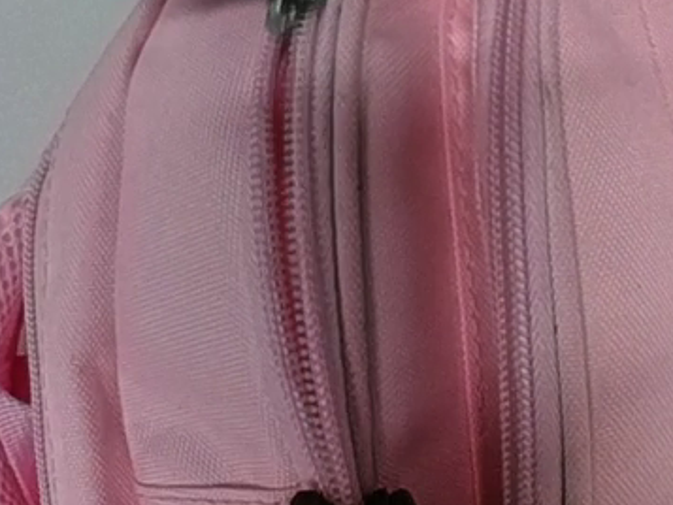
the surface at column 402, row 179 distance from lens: 10.1 centimetres
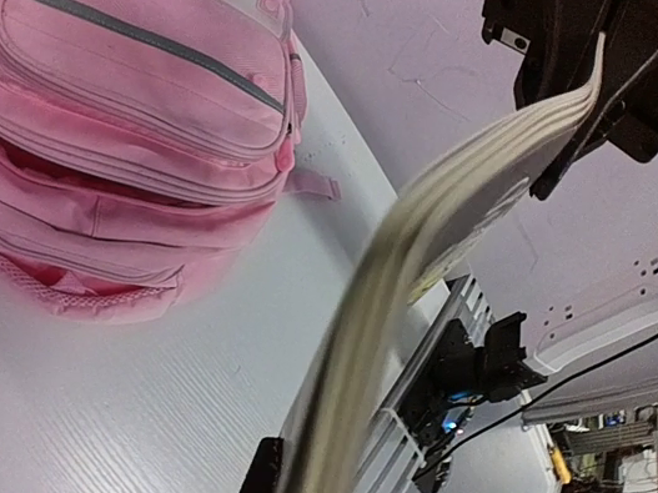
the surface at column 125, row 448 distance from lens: 26.6 centimetres
